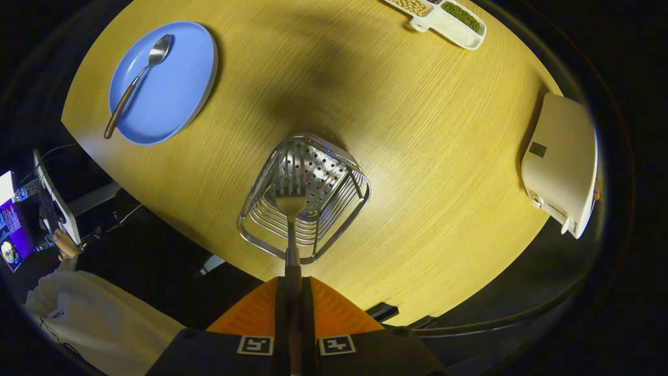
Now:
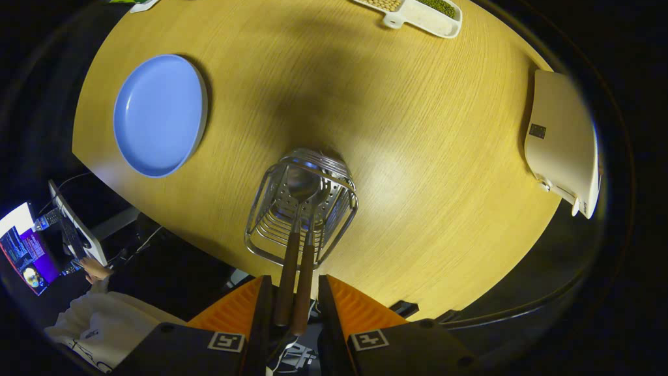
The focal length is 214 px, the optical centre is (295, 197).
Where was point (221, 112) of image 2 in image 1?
[227, 86]
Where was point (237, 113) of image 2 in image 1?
[243, 90]
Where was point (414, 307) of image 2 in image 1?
[394, 310]
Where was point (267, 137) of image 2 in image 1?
[271, 118]
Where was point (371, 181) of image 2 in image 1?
[372, 177]
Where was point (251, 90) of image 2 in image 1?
[263, 68]
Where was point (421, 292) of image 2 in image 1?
[403, 296]
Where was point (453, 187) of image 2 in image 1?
[450, 192]
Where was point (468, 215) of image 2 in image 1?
[460, 222]
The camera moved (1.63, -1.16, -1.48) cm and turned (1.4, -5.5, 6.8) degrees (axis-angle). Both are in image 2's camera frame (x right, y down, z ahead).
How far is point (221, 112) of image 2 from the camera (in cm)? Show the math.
Same point in image 1: (227, 86)
Lens distortion: too large to triangulate
Depth ≈ 23.9 cm
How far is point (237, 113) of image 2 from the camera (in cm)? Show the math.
Same point in image 1: (243, 90)
Lens distortion: too large to triangulate
Depth ≈ 23.6 cm
